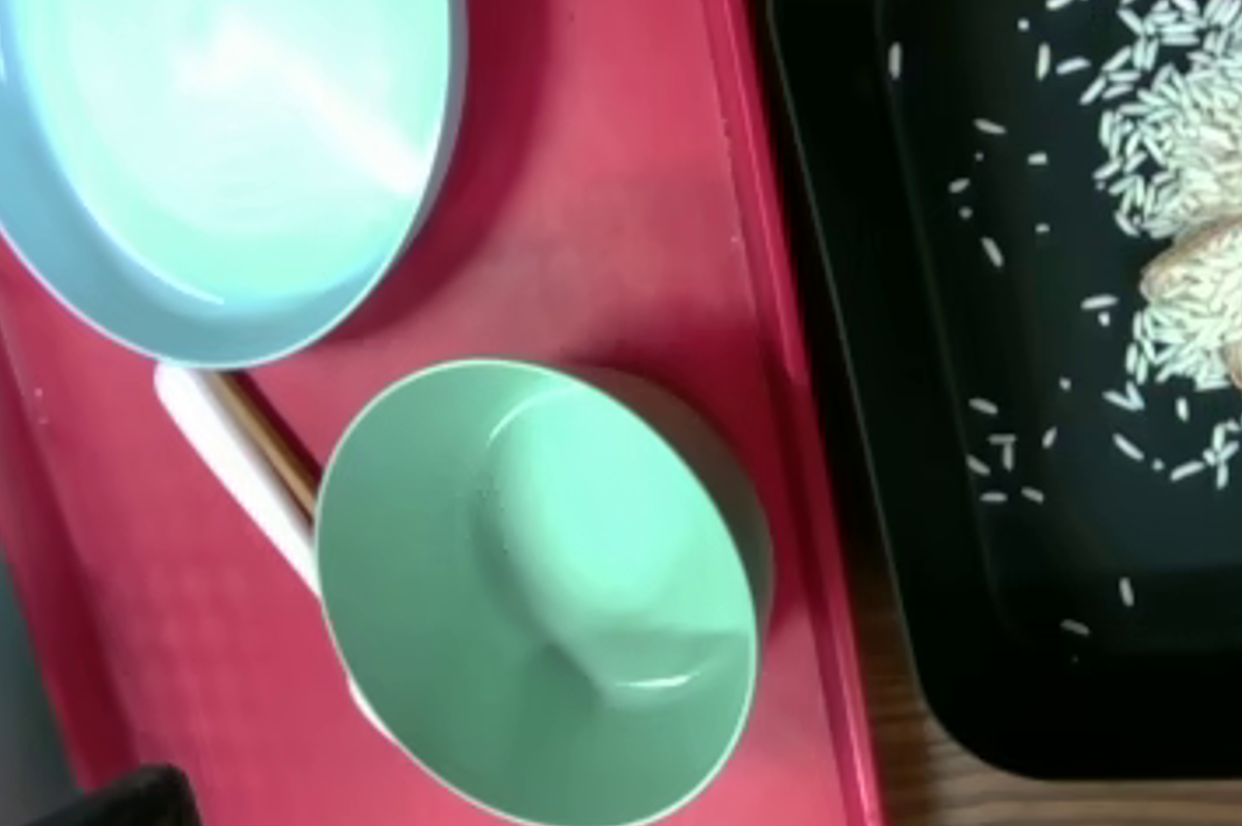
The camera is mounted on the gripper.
Looking at the picture, what's the actual width of the green bowl?

11.2 cm

